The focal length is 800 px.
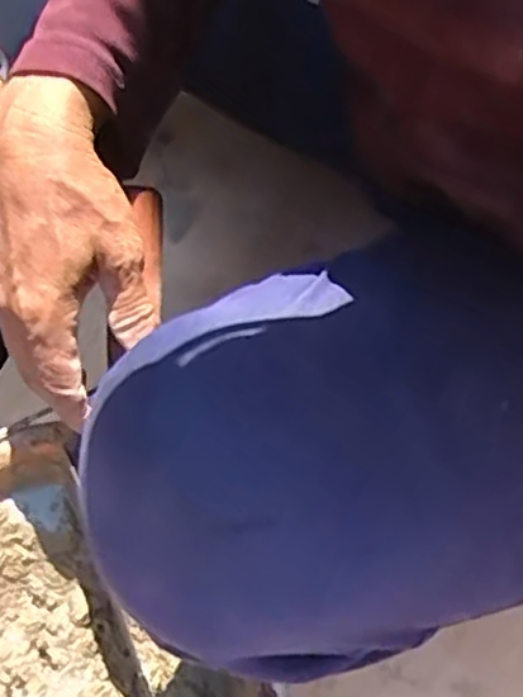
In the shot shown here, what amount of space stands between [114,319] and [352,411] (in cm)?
19.5

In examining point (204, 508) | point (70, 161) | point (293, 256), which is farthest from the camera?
point (293, 256)

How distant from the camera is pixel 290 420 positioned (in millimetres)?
222

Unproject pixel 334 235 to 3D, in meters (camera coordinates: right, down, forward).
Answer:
(0.068, -0.106, 0.745)

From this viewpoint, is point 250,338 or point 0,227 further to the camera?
point 0,227

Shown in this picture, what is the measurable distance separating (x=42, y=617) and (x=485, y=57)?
39.5 centimetres

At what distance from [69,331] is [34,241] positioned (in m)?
0.046

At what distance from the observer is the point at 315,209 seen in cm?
74.6

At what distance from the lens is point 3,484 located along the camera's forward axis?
0.467 m

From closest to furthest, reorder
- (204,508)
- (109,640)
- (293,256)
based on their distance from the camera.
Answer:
(204,508) < (109,640) < (293,256)

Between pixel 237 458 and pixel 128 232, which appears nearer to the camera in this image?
pixel 237 458

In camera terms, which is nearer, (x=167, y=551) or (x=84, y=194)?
(x=167, y=551)

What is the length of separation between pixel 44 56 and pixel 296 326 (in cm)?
21.2

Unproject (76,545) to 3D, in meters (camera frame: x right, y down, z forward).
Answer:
(-0.109, 0.115, 0.475)

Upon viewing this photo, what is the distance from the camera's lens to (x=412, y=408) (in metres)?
0.233

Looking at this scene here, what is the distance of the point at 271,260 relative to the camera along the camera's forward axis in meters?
0.753

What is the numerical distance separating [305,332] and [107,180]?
177 millimetres

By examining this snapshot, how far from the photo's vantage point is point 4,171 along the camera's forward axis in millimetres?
363

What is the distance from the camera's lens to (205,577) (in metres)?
0.221

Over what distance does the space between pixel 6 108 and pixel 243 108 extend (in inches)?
9.78

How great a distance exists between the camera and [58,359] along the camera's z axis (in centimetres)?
38.1

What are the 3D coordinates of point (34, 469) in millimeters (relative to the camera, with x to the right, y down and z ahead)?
(-132, 70, 467)

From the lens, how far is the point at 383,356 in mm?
245
